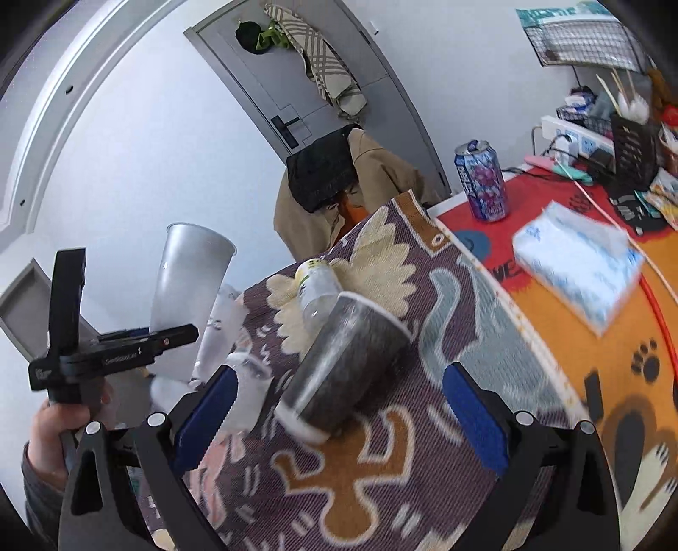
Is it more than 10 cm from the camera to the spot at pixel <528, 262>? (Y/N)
Y

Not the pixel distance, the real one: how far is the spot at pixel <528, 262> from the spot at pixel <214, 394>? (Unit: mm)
approximately 287 mm

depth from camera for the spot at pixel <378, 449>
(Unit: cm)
approximately 20.4 cm

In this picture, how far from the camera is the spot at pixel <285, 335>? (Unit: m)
approximately 0.403 m

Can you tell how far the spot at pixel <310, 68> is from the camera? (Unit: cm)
approximately 105.6 cm

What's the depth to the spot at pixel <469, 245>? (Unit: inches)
approximately 13.0 in

